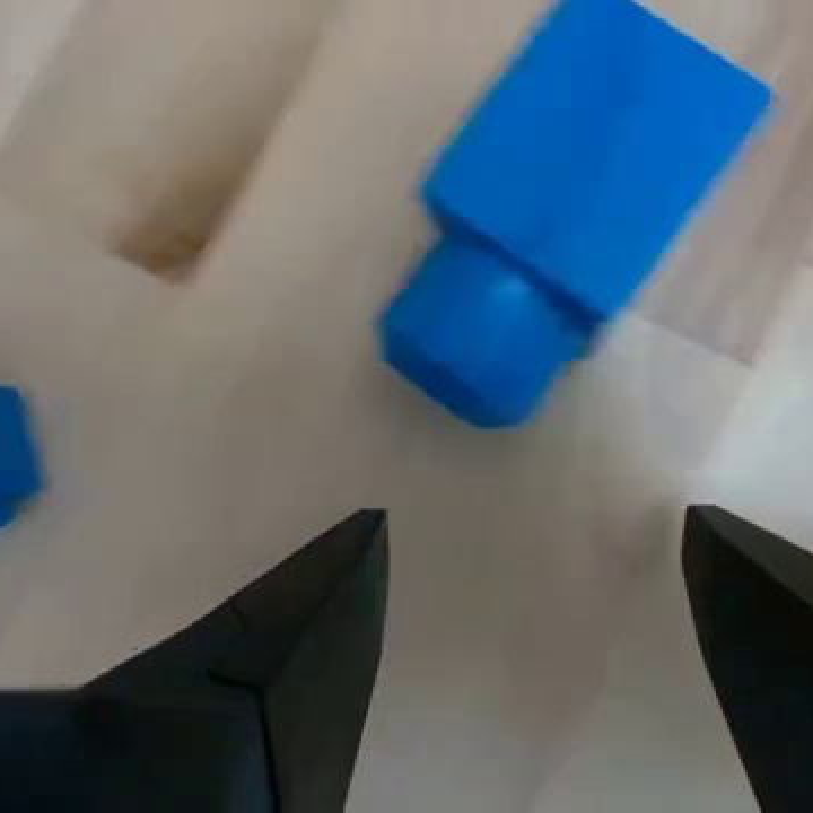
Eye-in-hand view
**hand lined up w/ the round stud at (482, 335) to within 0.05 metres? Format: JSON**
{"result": true}

